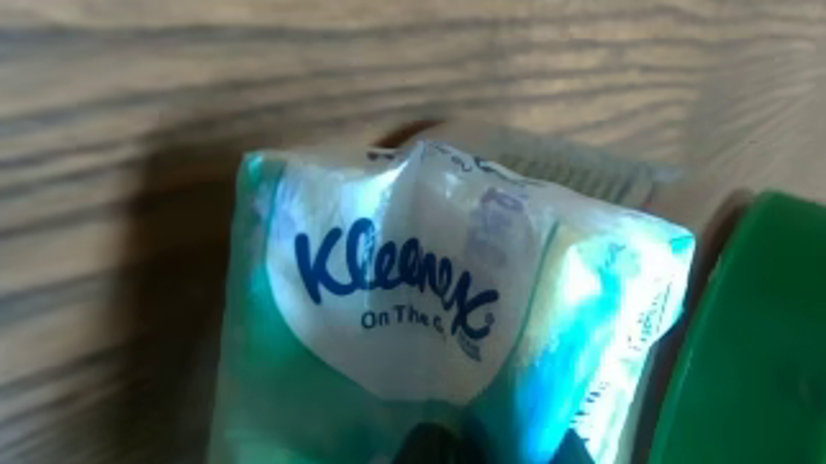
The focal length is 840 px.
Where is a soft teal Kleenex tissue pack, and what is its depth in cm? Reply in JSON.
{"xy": [455, 296], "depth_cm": 8.8}
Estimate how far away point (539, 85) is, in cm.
19.4
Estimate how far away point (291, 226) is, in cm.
9.1
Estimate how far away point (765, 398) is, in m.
0.110
